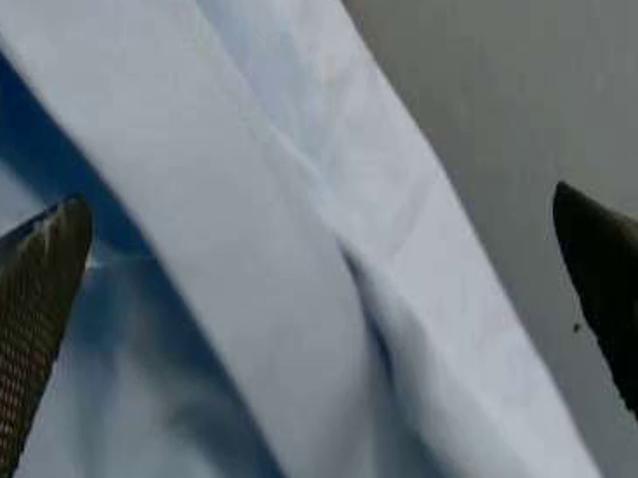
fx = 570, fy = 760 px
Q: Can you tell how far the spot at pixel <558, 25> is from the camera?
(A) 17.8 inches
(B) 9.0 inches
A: (A) 17.8 inches
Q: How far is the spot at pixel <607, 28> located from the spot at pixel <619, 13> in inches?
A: 0.4 inches
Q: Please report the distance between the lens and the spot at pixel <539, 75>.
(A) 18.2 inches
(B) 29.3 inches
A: (A) 18.2 inches
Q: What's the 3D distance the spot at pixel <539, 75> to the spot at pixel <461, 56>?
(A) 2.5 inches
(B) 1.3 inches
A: (A) 2.5 inches
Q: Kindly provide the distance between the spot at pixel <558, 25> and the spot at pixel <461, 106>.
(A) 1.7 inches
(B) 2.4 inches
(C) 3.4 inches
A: (C) 3.4 inches
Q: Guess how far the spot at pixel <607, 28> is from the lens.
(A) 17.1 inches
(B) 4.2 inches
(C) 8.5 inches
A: (A) 17.1 inches
